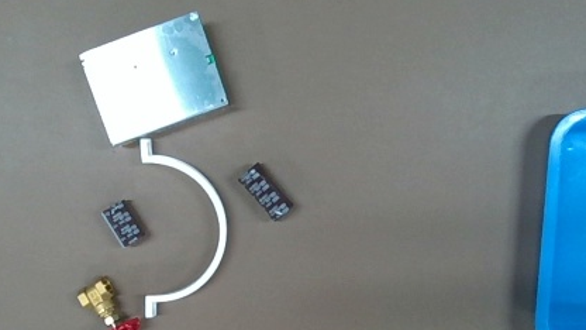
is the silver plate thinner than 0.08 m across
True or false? False.
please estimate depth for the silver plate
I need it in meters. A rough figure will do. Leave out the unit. 0.56
